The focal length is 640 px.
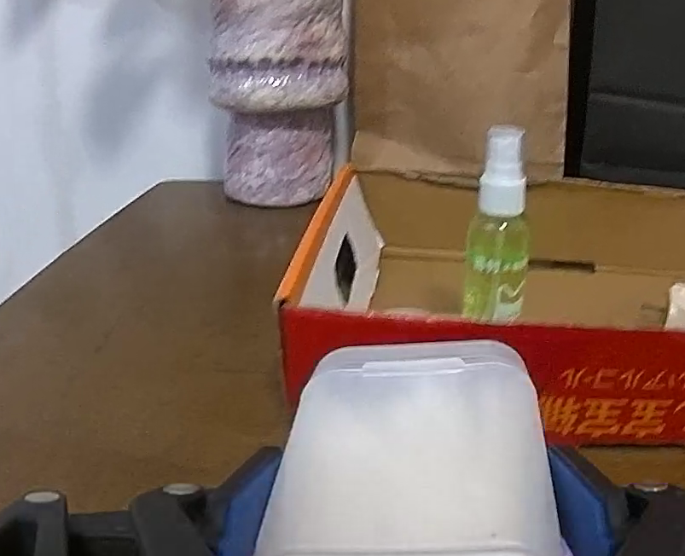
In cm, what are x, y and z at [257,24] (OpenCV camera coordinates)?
(-7.8, -22.0, 52.3)

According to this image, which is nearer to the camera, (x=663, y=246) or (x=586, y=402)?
(x=586, y=402)

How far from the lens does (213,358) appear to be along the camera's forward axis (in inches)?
14.19

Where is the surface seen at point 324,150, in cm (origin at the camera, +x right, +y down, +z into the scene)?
(-1.9, -12.4, 61.4)

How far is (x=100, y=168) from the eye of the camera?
749 millimetres

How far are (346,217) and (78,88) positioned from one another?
48.7 centimetres

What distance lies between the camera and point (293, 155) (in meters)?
0.591

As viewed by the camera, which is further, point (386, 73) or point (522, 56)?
point (386, 73)

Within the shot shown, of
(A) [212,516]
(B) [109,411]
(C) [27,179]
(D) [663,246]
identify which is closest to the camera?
(A) [212,516]

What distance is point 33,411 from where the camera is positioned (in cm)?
31.0

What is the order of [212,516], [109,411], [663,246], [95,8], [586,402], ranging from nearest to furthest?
1. [212,516]
2. [586,402]
3. [109,411]
4. [663,246]
5. [95,8]

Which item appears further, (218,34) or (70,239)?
(70,239)

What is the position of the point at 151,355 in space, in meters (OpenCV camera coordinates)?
(-0.114, 0.044, 0.364)

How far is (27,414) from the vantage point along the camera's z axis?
12.07 inches

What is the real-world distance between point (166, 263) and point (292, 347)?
0.251m

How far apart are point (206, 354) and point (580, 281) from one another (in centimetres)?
27.3

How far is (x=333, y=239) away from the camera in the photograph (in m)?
0.363

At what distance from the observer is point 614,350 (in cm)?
24.6

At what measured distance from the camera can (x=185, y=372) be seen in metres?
0.346

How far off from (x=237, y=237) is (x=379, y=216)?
13.1 centimetres

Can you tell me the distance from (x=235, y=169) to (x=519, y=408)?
0.521m

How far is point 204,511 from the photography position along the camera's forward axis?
0.105 m

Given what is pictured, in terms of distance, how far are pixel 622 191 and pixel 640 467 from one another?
0.817 ft
